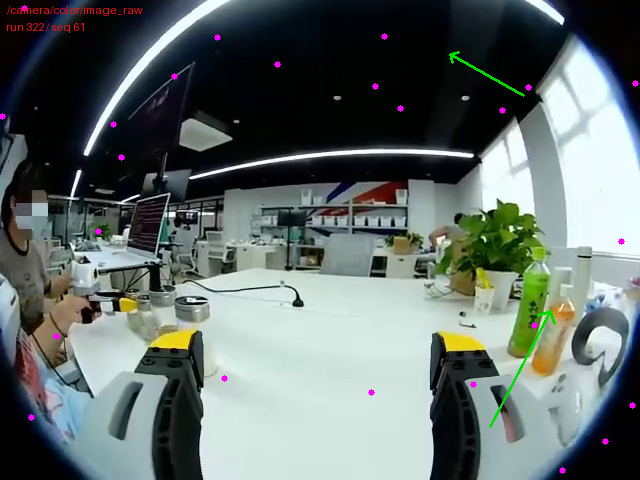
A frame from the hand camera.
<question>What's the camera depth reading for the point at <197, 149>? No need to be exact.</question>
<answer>~3.2 m</answer>
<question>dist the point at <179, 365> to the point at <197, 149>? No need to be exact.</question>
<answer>~4.1 m</answer>
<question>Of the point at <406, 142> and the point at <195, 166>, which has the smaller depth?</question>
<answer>The point at <406, 142></answer>
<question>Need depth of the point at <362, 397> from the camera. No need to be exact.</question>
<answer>~0.2 m</answer>
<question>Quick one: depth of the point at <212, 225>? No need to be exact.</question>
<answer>~5.4 m</answer>
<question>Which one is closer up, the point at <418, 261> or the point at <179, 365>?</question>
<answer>The point at <179, 365></answer>
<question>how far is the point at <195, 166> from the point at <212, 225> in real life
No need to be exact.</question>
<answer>~1.8 m</answer>
